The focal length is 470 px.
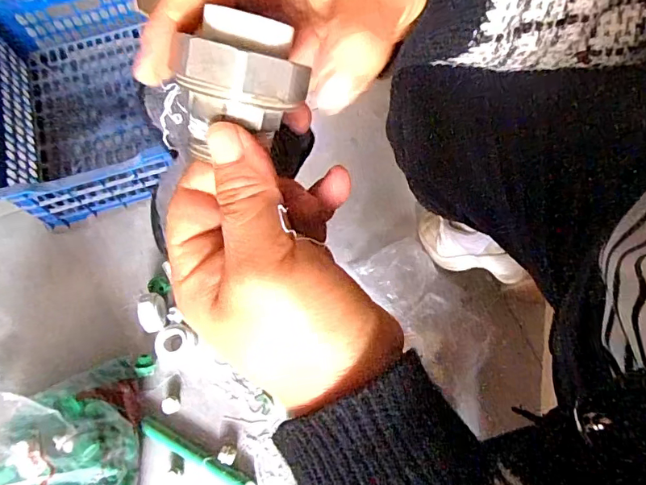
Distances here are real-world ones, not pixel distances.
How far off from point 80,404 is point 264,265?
62.1 cm

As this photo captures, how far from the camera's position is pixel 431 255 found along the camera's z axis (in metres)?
0.73

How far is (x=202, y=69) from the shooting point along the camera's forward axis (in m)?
0.15

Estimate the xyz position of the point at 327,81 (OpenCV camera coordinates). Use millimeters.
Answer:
(2, -56, 162)

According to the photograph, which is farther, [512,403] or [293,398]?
[512,403]

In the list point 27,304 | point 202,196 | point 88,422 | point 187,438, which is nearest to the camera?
point 202,196

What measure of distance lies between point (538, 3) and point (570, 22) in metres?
0.03

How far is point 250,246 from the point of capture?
5.95 inches

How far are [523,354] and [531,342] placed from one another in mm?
26

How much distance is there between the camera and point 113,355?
0.74m

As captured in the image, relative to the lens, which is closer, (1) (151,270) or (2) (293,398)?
(2) (293,398)

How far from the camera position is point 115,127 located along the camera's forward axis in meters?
0.86

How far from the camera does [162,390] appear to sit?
70.8 cm

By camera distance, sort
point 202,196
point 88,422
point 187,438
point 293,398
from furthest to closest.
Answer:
point 187,438
point 88,422
point 202,196
point 293,398

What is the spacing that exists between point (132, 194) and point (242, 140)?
2.264ft

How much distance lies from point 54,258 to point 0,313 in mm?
119

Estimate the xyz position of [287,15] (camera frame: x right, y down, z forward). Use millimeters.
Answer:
(-16, -102, 210)

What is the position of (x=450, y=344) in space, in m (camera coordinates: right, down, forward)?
(0.187, 0.150, 0.676)

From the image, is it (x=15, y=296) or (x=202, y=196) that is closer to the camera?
(x=202, y=196)

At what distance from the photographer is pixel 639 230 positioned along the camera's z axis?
0.740 ft

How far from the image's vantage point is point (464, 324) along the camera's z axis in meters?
0.71

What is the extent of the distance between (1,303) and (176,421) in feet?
1.21

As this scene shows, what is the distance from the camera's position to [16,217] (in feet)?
2.68
